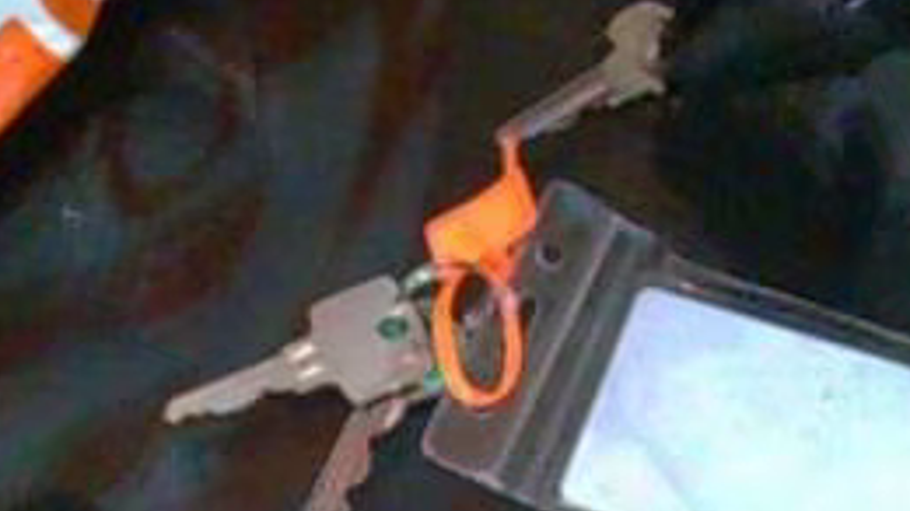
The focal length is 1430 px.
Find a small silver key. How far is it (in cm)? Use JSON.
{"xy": [365, 348], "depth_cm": 27.9}
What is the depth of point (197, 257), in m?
0.30
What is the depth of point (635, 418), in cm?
27.3
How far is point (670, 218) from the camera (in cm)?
30.0
